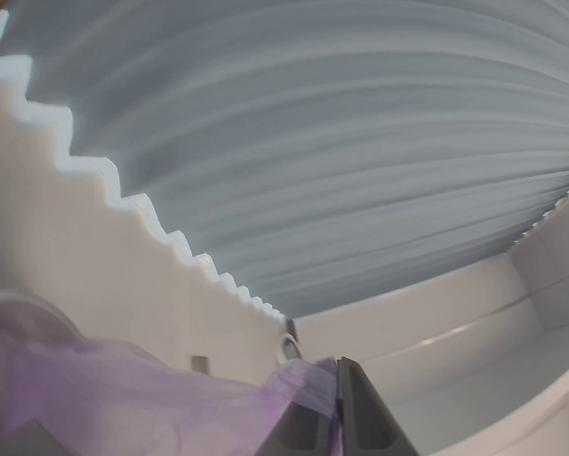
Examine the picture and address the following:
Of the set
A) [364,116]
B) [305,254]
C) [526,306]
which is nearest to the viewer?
[364,116]

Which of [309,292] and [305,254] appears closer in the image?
[305,254]

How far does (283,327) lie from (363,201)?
1.53 metres

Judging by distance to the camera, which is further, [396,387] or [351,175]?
[396,387]

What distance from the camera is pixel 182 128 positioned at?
53.2 centimetres

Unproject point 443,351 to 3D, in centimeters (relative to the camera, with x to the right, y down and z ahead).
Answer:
(144.9, 114.6, 147.0)

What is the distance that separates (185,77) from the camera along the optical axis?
15.48 inches

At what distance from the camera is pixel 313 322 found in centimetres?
192.0

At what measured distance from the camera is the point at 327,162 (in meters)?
0.65

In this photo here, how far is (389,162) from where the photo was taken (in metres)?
0.65

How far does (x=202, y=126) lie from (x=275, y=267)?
777 mm

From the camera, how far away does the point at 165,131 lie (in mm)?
530

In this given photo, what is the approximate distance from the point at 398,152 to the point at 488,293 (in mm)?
2138

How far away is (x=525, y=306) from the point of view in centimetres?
133.6

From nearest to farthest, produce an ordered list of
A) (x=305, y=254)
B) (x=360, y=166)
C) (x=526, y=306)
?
(x=360, y=166) < (x=305, y=254) < (x=526, y=306)

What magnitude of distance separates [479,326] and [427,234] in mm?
1463

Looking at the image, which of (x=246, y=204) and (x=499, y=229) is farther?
(x=499, y=229)

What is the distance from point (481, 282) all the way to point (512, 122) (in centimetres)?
193.8

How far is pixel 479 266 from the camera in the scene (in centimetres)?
169.0

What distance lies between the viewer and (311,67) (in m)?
0.43

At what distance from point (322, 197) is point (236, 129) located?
1.226 feet

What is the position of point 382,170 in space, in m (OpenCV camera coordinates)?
(0.317, -0.199, 0.664)

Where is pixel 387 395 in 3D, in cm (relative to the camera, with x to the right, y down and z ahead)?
(87.7, 152.0, 146.5)
